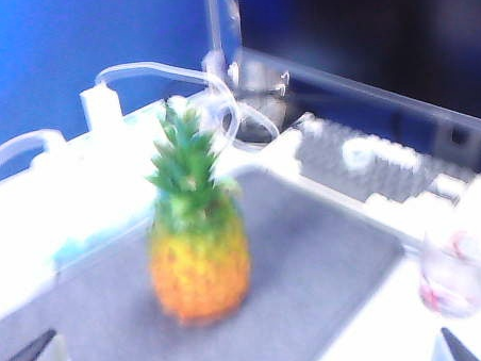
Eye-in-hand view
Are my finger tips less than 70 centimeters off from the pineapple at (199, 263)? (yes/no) yes
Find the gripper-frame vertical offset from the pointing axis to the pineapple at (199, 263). down 24.9 centimeters
